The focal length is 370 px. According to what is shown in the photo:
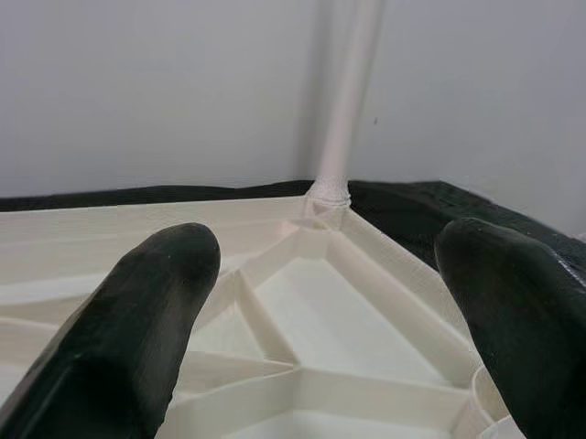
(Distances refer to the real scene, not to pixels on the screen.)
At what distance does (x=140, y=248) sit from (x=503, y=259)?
74 mm

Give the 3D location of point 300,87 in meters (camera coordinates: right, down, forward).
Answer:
(0.008, -0.155, 0.440)

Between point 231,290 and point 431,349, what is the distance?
147mm

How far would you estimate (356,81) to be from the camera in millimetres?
433

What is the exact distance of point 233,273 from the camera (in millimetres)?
289

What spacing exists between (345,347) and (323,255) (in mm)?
111

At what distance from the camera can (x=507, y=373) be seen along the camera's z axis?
0.244 feet

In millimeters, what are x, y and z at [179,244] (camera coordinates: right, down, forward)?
(-25, 6, 81)

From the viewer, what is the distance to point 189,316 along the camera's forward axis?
83mm

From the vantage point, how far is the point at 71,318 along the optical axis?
61mm

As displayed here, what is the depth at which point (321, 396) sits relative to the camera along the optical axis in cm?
20.3

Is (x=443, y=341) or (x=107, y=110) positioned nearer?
(x=443, y=341)

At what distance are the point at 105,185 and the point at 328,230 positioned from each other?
0.233 metres

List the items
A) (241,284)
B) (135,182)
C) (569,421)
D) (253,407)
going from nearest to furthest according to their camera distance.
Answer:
(569,421), (253,407), (241,284), (135,182)

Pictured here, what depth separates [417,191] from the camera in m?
0.574

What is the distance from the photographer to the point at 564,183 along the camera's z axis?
854 millimetres

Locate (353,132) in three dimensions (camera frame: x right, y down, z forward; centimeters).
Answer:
(7.3, -10.5, 45.7)

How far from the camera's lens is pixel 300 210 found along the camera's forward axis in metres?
0.396

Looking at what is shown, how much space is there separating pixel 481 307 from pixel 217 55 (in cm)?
38.2

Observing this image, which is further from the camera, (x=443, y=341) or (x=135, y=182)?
(x=135, y=182)

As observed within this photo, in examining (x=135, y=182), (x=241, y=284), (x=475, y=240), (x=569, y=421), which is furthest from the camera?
(x=135, y=182)

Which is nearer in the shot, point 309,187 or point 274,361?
point 274,361

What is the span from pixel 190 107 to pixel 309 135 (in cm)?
14.8
